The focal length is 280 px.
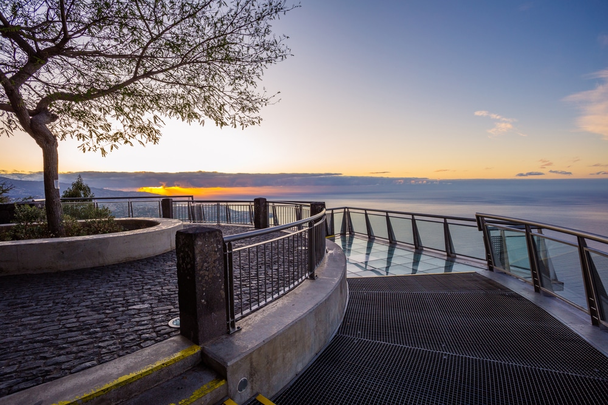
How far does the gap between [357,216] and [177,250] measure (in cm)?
1197

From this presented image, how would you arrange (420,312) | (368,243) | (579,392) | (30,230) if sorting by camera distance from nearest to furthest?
(579,392), (420,312), (30,230), (368,243)

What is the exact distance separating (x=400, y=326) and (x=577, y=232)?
303 cm

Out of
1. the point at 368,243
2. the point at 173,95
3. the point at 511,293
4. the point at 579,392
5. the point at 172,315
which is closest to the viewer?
the point at 579,392

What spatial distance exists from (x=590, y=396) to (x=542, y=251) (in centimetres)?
348

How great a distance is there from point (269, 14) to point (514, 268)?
9891mm

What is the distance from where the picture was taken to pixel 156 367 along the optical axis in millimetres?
2477

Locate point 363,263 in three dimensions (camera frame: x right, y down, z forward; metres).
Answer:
(1.87, 1.92, 8.87)

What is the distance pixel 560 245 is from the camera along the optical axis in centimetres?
495

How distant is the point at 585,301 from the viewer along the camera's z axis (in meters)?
4.56

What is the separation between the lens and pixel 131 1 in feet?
24.5

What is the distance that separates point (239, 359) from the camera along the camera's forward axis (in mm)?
2639

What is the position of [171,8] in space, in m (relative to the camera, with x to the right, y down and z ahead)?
(-3.86, -5.65, 8.28)

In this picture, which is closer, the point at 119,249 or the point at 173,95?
the point at 119,249

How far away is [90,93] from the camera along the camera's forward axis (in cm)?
746

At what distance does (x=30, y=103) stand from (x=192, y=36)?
5181 millimetres

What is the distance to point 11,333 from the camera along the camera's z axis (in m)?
3.31

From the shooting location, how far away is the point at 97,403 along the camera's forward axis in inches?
84.7

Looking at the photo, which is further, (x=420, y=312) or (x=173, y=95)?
(x=173, y=95)

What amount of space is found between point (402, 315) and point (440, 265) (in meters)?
4.59

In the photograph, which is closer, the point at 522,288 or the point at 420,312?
the point at 420,312

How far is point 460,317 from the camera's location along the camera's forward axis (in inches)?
179

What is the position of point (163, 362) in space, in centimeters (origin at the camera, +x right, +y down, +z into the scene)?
(-125, 143, 253)
